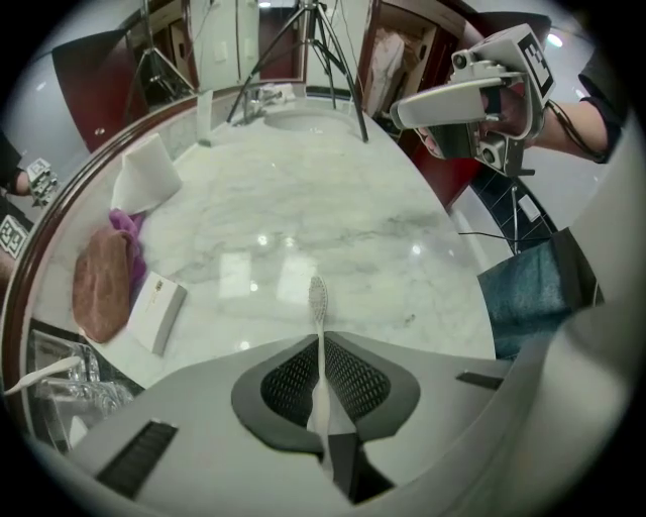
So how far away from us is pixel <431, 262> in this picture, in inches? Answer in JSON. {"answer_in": 6.8}
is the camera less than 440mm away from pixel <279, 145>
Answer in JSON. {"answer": true}
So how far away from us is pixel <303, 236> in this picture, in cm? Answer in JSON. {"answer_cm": 17.6}
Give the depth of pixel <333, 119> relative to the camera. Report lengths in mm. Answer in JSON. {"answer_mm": 468}
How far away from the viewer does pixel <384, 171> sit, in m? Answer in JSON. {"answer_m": 0.274}
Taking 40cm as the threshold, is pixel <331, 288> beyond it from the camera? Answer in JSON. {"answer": false}
